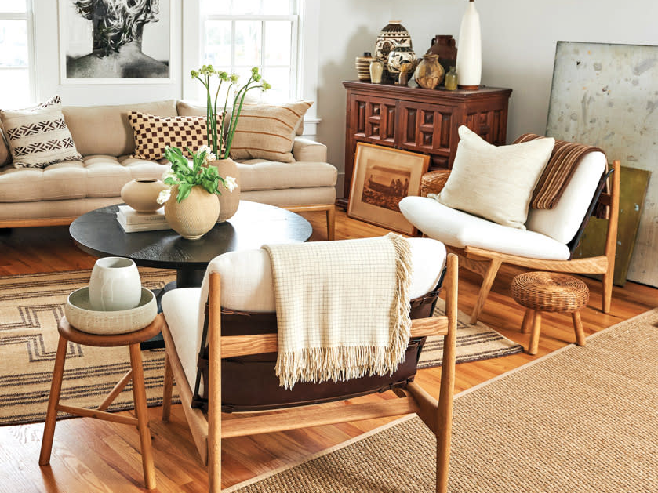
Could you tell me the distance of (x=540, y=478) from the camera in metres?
2.71

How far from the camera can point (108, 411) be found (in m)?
2.86

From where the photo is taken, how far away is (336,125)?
254 inches

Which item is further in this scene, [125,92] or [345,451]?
[125,92]

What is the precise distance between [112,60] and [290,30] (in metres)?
1.41

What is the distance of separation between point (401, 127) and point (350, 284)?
11.7 feet

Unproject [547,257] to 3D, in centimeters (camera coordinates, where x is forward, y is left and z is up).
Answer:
(387, -99, -4)

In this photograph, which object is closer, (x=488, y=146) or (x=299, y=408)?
(x=299, y=408)

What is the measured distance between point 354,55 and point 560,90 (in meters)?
1.82

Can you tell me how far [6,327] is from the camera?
142 inches

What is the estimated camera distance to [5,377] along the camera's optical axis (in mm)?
3119

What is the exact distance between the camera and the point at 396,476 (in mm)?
2663

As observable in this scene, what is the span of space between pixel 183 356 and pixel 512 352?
184 cm

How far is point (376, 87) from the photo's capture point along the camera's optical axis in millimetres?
5684

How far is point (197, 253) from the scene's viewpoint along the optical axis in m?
3.12

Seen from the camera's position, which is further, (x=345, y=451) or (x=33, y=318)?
(x=33, y=318)

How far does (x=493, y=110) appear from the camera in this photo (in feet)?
17.7

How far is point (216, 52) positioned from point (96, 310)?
3995 mm

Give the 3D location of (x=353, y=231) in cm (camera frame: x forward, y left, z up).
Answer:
(556, -16, 10)

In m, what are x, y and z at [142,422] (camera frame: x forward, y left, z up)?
(2.45, 0.57, -0.53)

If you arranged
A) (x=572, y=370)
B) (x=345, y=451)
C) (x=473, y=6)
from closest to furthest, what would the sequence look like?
(x=345, y=451) → (x=572, y=370) → (x=473, y=6)

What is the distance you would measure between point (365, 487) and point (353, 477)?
63 mm

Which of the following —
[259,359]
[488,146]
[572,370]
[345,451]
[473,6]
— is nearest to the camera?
[259,359]
